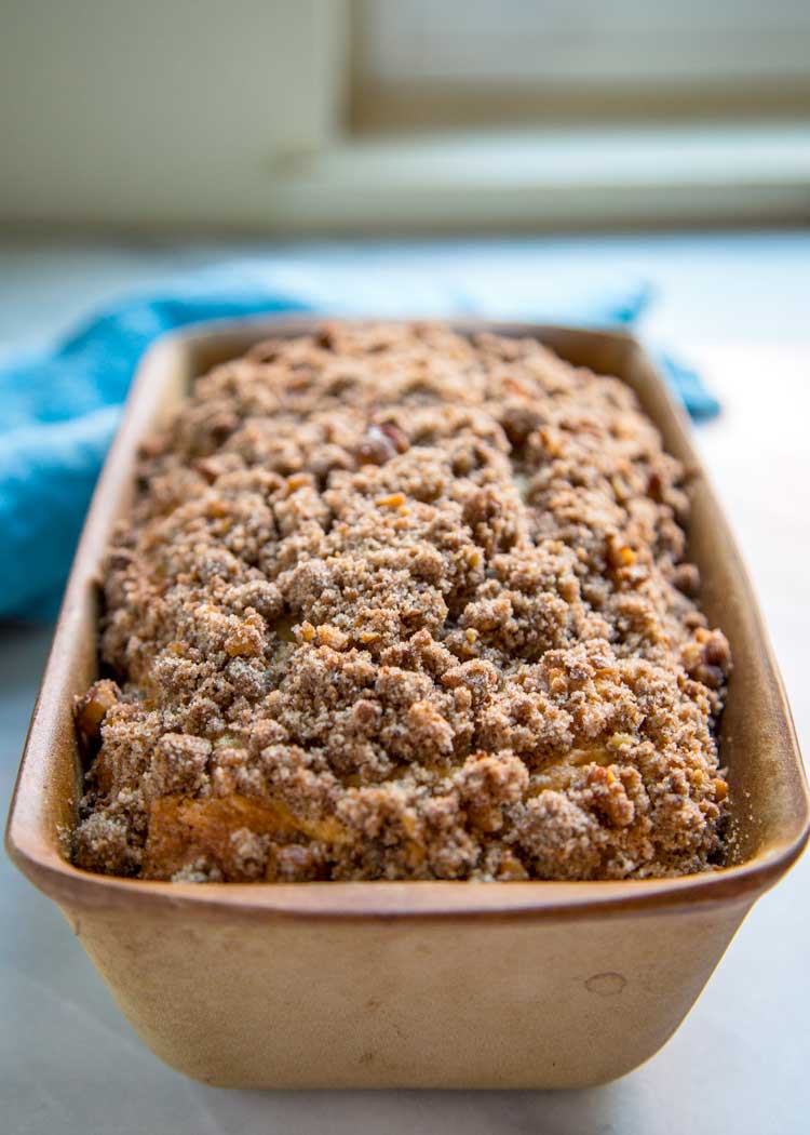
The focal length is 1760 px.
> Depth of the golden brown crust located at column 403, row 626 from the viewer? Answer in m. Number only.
0.312
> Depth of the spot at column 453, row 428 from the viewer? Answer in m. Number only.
0.362
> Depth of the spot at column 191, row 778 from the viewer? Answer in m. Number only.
0.295
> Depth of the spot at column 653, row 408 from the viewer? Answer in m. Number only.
0.408
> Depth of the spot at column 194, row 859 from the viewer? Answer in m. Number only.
0.290
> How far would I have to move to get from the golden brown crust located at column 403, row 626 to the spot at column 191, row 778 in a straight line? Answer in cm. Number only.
4.6
